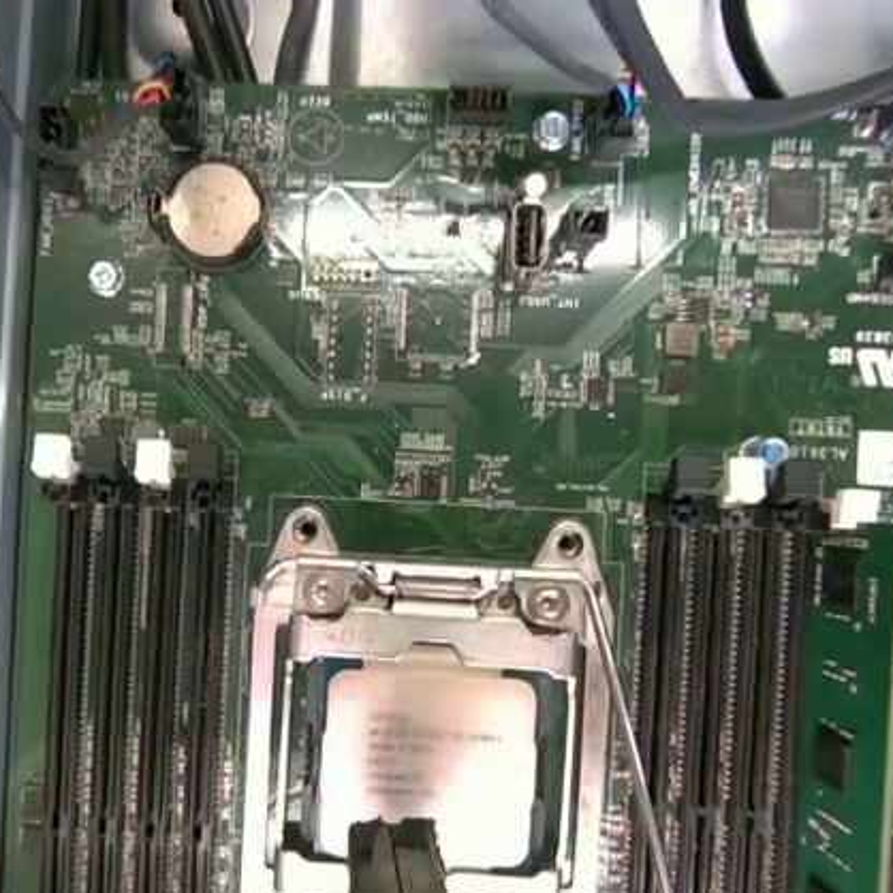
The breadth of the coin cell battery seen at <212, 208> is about 0.023m.
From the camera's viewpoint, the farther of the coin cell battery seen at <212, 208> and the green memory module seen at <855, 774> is the coin cell battery.
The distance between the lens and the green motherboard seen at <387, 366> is 0.182m.
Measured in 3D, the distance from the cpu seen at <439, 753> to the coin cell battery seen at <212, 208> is 0.122m.
